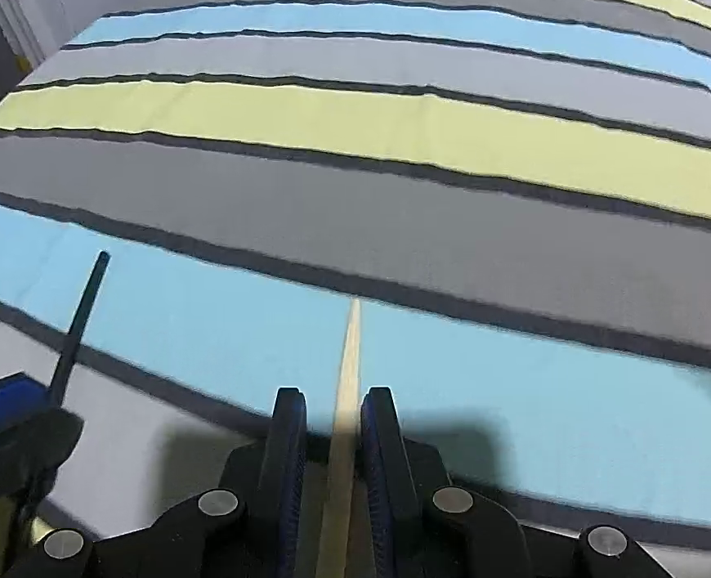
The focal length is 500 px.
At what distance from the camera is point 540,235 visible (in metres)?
0.15

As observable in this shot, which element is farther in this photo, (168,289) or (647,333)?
(168,289)

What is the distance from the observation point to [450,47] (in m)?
0.23

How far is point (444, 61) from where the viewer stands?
0.22m

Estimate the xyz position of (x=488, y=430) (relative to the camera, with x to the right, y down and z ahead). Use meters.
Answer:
(0.034, 0.036, 0.120)

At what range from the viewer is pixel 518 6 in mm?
257

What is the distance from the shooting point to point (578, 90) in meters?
0.20

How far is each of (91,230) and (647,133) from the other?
23.3cm

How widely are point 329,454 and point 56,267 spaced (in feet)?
0.43

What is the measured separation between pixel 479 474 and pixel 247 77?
0.21m

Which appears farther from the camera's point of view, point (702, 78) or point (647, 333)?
point (702, 78)

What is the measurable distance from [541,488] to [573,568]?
0.04m

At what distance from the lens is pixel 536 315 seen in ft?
0.45

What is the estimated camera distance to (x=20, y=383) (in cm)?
13.1

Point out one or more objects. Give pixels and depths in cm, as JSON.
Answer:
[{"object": "pale wooden chopstick", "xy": [346, 385], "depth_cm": 13.3}, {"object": "black chopstick", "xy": [84, 315], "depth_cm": 15.8}]

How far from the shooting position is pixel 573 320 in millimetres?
135

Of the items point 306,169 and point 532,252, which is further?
point 306,169

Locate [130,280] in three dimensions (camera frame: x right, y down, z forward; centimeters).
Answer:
(-7.9, -0.3, 16.4)
